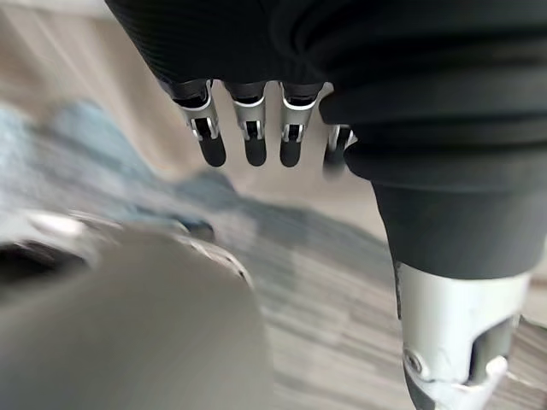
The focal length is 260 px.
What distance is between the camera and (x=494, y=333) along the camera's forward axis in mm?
62

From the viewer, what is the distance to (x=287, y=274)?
57.8 centimetres

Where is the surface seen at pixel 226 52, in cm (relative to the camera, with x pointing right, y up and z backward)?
(-1.5, 4.5, -7.3)

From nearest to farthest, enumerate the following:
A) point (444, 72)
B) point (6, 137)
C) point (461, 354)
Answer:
point (444, 72) → point (461, 354) → point (6, 137)

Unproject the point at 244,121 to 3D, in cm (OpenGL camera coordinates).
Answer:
(-2.1, 5.5, -15.5)

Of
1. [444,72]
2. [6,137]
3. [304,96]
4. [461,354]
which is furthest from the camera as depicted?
[6,137]

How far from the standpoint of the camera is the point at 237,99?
0.453 feet

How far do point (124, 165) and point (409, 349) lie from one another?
21.57 inches

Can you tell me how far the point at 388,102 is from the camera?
0.051 metres

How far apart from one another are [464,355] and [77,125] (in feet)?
1.995

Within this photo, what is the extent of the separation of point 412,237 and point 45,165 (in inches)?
24.84

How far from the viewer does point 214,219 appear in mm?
532

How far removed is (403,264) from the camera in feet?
0.229

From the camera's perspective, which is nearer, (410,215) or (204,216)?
(410,215)

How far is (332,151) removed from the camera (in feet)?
0.580

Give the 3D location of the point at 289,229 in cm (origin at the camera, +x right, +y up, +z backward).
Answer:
(1.8, -3.5, -55.1)

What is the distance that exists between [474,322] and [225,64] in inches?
3.82

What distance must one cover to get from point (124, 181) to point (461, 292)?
0.560m

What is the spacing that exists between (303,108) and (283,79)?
0.052 metres

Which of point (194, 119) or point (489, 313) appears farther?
point (194, 119)

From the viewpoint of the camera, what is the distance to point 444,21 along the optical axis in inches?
1.60

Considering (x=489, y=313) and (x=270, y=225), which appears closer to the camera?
(x=489, y=313)

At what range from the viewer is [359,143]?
0.065m
